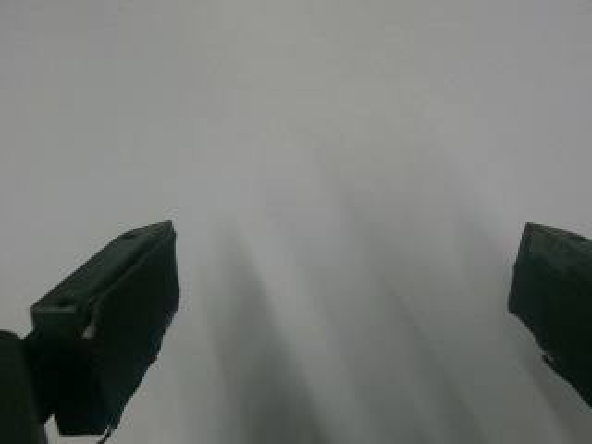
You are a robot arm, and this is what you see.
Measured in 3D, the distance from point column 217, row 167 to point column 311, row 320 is 2.9 inches.
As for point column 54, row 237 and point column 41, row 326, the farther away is point column 54, row 237.
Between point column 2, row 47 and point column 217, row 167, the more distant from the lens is point column 2, row 47.
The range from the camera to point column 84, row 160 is 6.8 inches.
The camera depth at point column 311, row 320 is 5.2 inches.
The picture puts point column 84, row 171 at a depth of 6.6 inches.
